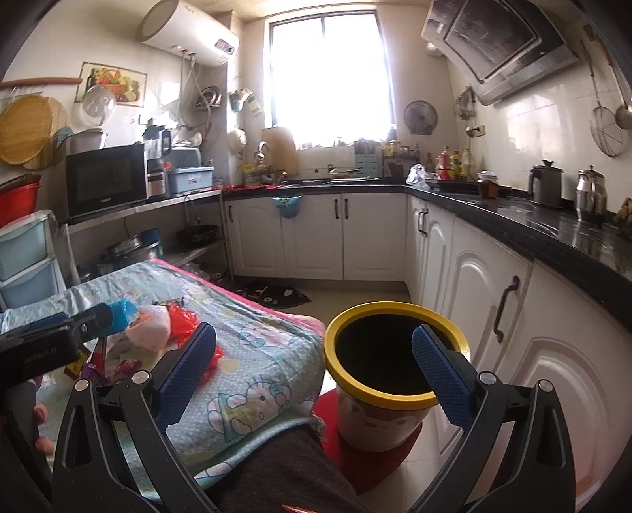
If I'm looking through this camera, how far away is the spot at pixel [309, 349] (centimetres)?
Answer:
34.2cm
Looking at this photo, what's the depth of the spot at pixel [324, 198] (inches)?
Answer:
59.4in
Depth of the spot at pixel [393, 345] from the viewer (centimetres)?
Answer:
51.2cm
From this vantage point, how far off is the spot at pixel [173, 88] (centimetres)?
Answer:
132.0cm
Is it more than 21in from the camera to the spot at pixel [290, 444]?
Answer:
no
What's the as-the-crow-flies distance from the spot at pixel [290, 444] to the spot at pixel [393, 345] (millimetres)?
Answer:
359mm
